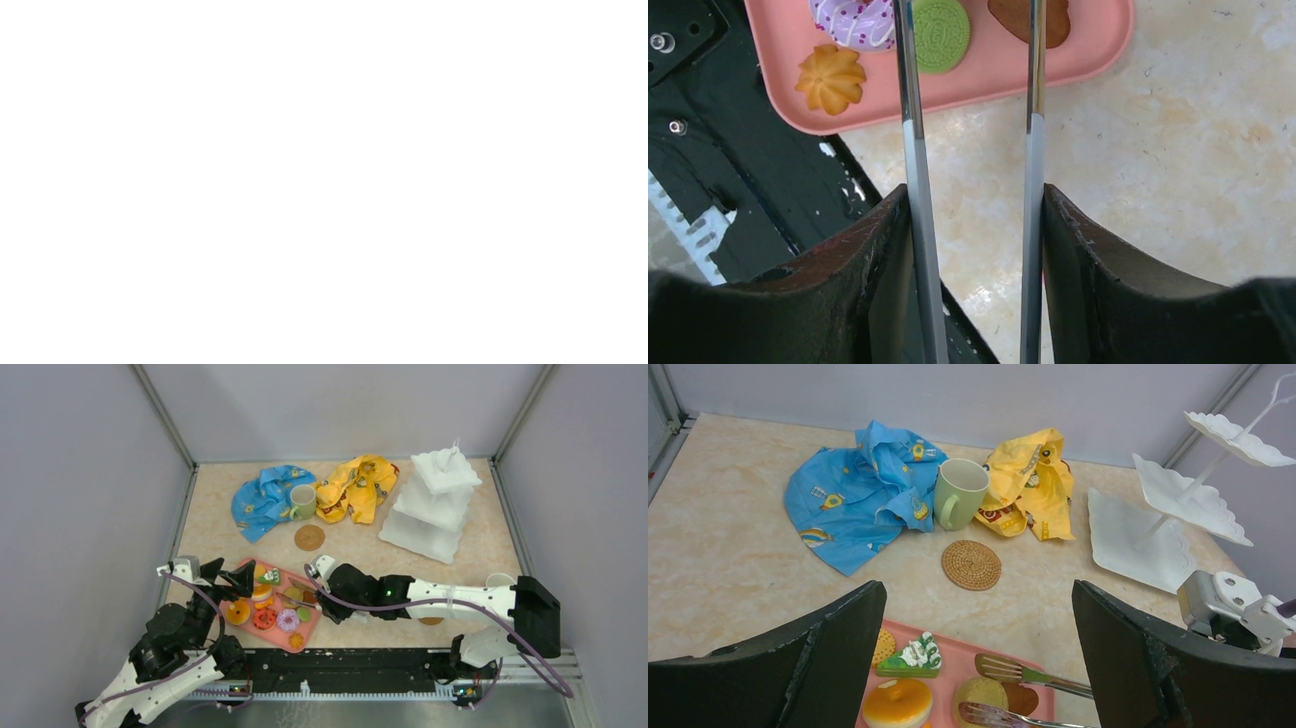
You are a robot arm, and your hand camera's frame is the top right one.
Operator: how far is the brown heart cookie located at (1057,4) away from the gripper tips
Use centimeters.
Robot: 13.1 centimetres
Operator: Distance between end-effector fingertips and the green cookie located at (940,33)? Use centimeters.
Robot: 11.3 centimetres
